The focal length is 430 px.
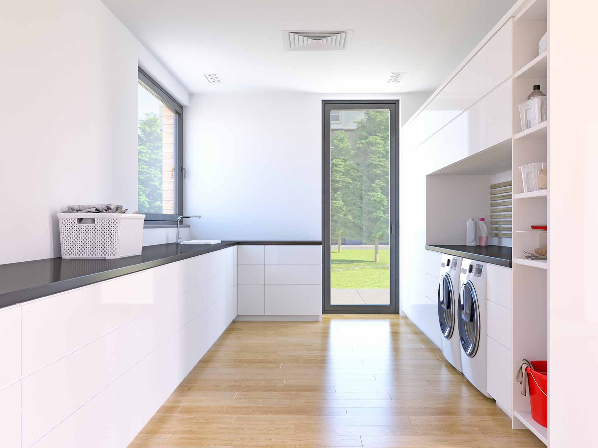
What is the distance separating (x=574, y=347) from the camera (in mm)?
1706

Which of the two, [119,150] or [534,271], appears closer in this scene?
[534,271]

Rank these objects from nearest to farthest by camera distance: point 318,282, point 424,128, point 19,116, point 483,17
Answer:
point 19,116, point 483,17, point 424,128, point 318,282

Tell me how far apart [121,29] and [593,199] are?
10.3ft

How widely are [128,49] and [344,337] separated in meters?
2.97

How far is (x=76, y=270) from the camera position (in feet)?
5.35

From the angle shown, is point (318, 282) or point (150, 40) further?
point (318, 282)

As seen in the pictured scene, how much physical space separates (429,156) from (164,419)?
281 centimetres

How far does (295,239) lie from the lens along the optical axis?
194 inches

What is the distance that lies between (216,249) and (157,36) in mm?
1736

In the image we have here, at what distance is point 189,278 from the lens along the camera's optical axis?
2732 millimetres

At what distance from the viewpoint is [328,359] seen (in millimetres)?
3242

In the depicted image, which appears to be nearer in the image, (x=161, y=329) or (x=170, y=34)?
(x=161, y=329)

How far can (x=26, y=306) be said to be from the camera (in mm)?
1148

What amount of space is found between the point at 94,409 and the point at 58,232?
4.03ft

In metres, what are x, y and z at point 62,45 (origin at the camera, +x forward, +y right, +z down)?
(2.40, -1.31, -0.99)

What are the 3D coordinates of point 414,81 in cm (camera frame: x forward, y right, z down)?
(445, 119, -147)

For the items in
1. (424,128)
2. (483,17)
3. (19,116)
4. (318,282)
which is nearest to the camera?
(19,116)

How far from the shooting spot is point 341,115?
5.00 m

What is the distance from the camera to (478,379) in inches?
101

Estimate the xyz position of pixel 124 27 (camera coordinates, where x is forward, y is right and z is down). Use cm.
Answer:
(319, -129, -145)

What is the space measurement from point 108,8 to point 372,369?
3074mm

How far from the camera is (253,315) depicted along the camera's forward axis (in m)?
4.57
